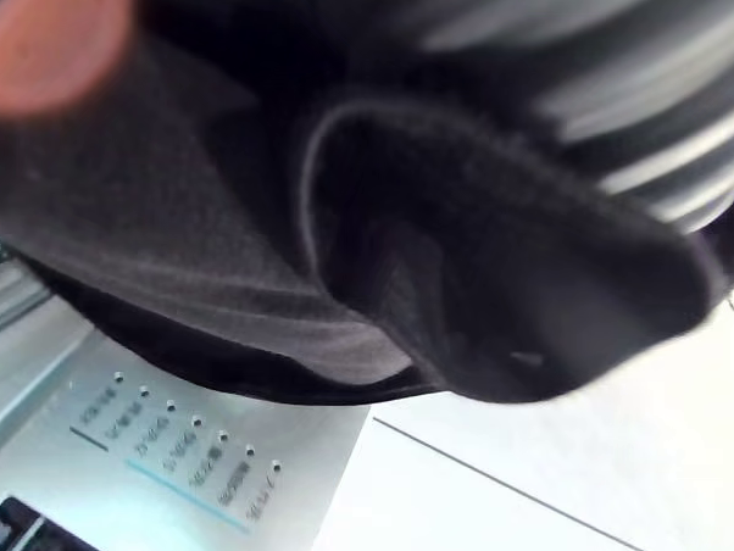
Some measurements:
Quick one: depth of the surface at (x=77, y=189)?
6 cm
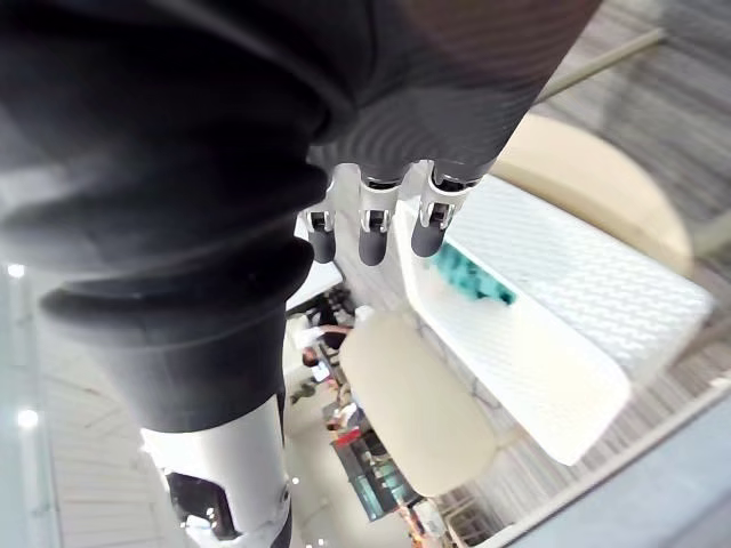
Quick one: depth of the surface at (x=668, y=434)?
62 cm
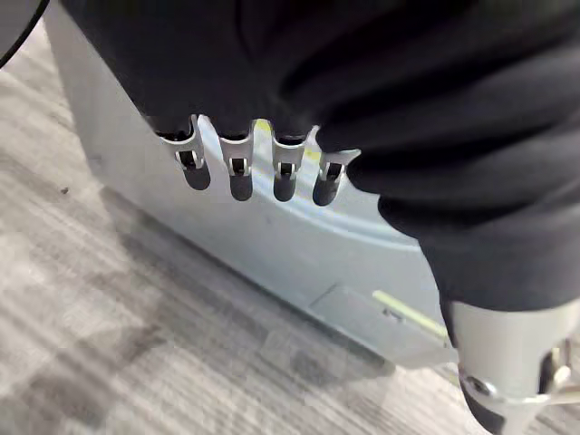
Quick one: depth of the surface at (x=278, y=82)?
6 cm
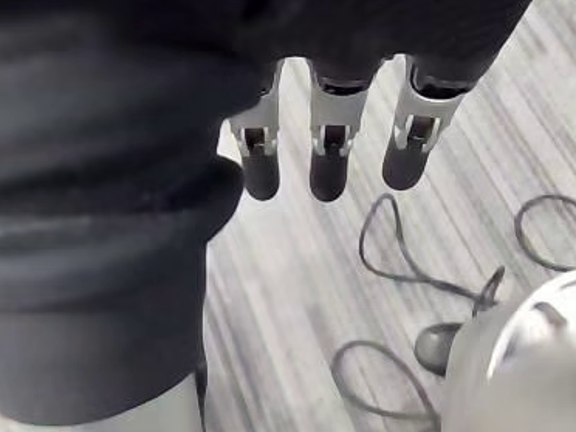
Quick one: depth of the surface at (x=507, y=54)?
63 cm
